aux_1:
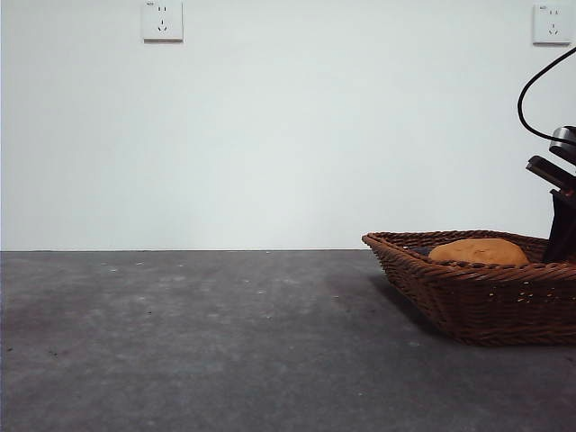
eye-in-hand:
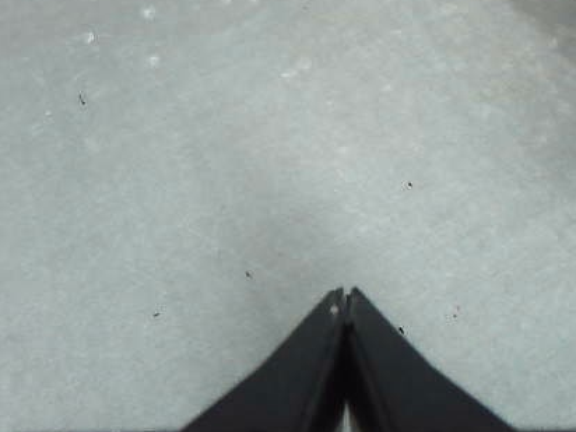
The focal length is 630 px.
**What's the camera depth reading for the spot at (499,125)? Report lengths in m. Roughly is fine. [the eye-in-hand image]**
0.51 m

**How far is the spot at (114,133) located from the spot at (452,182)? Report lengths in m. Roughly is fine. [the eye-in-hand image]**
0.31 m

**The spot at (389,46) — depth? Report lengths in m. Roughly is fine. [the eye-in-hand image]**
0.58 m

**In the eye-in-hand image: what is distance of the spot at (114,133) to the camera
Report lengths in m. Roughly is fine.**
0.59 m

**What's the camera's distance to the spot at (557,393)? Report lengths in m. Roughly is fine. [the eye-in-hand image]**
0.40 m

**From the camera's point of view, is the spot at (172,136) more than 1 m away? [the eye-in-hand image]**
Nope

